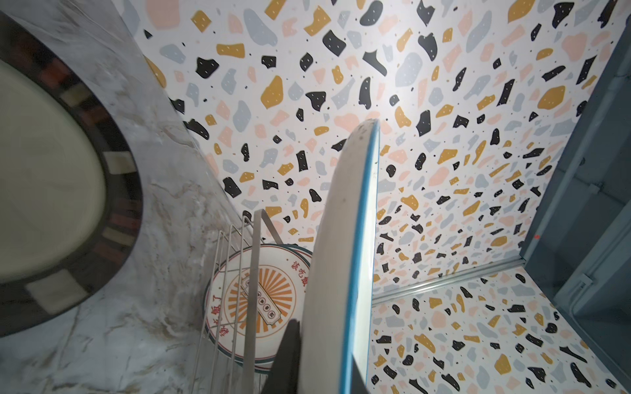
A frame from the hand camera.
The point at <555, 366> farther than the point at <311, 152> by? Tell me briefly. -> Roughly 6.6 inches.
how far away is the point at <204, 315> from the camera in this shot
Tell me briefly. -> The depth is 12.6 inches.
Estimate the true distance between the point at <338, 294> and the point at <555, 366>. Tell me briefly. -> roughly 44.1 inches
Could you check which is nearer to the camera, the point at <376, 111> or the point at <338, 294>? Tell me briefly. -> The point at <338, 294> is nearer the lens.
Depth of the point at <217, 219> from the viewer? Tell me briefly. -> 18.5 inches, roughly.
What's the depth of the point at <375, 71> in this frame? Tell me briefly. -> It's 18.1 inches away.
Tell me the distance between the point at <204, 315> and the point at <376, 111>. Tell me briefly. -> approx 19.7 inches
The point at <311, 152> to the point at <375, 71>, how far? Tell me briefly. -> Close to 8.4 inches.
